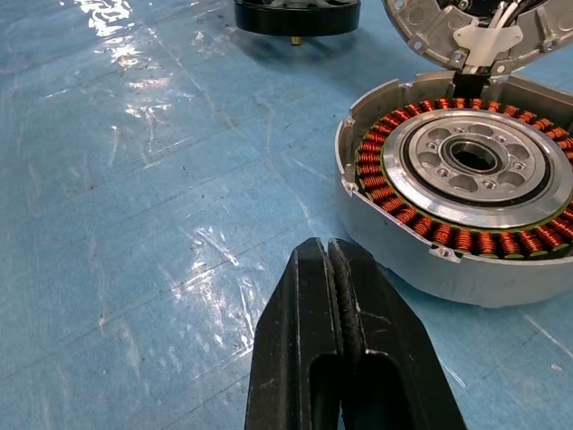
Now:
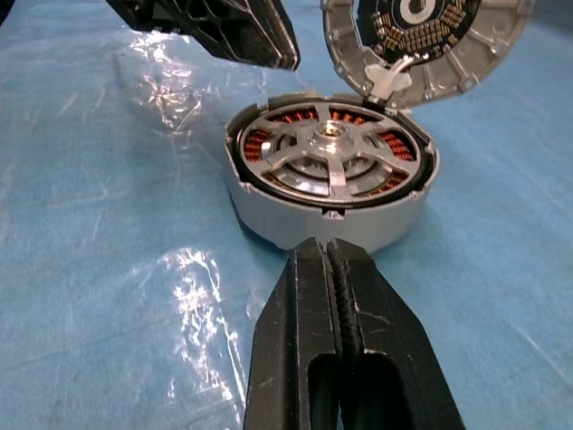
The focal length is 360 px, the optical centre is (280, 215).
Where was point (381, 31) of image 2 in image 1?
out of view
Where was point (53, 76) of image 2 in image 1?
[78, 111]
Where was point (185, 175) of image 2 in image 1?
[312, 211]
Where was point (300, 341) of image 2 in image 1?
on the gripper
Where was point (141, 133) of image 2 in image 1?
[225, 165]
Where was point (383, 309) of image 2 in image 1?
on the gripper
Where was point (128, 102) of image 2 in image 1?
[185, 127]
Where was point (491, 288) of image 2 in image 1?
out of view
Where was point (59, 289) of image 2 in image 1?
hidden
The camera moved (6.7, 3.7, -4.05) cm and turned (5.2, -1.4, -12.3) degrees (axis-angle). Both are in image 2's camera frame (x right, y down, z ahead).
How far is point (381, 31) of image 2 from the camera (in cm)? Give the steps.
Same point in image 1: out of view, so can't triangulate
Depth ≈ 17.6 cm
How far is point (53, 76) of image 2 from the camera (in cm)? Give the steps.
Same point in image 1: (78, 111)
Lens distortion: small
Without the rotation = (78, 111) rotated by (-5.2, 1.4, 12.3) degrees = (117, 109)
Parallax in x = 117 - 53 = 64 px
Pixels from centre = 117 - 280 = -163 px
Depth = (focal length × move right - pixels from centre × move ahead) / parallax = (360 × 6.7 - (-163) × (-4.05)) / 64 = (2412 - 660.15) / 64 = 1751.85 / 64 = 27.4 cm
